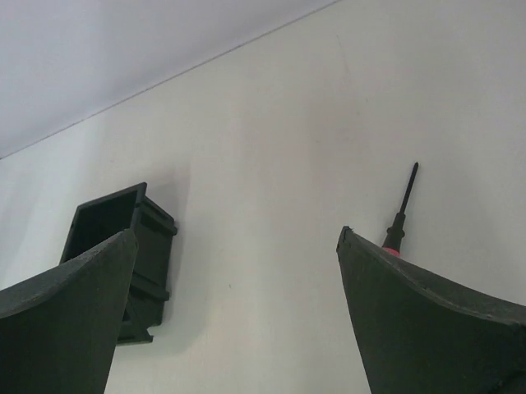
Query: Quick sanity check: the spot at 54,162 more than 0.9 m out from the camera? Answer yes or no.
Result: no
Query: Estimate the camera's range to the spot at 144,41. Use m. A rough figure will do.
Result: 0.66 m, roughly.
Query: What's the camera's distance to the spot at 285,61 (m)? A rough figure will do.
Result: About 0.53 m from the camera.
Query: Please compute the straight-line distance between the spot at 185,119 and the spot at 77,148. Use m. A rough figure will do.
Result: About 0.27 m apart.
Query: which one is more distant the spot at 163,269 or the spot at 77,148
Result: That's the spot at 77,148.
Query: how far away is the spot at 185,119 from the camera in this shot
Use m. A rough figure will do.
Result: Looks like 0.57 m.
